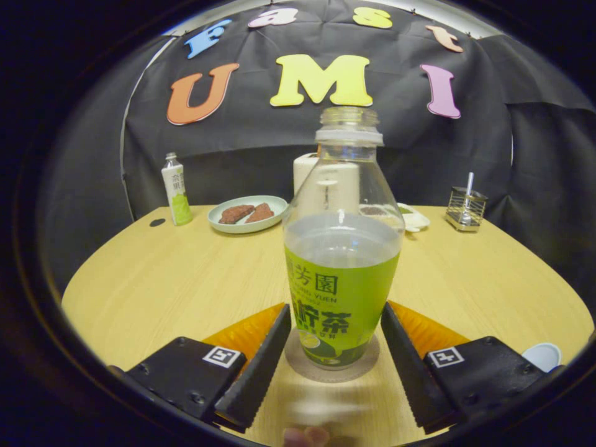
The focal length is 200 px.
In this picture, how far from the camera is the small white bottle near (x=176, y=189), in cm? Digits only. Answer: 43
If I drew a straight line from the small white bottle near (x=176, y=189) to the pale wooden tabletop near (x=184, y=279), how long would it be, in cm? Digits only. Answer: 29
depth of the pale wooden tabletop near (x=184, y=279)
Measure in cm. Digits only. Answer: 27
What's the camera's distance to the round coaster near (x=308, y=369), in cm? Digits only. Answer: 13
What is the distance between the camera and the surface at (x=461, y=306), in cm? Digits only. Answer: 17
Distance of the surface at (x=500, y=277) from the lens, in cm? Digits only. Answer: 18
Let me know the depth of the surface at (x=344, y=347). Measure in cm. Digits only. Answer: 11
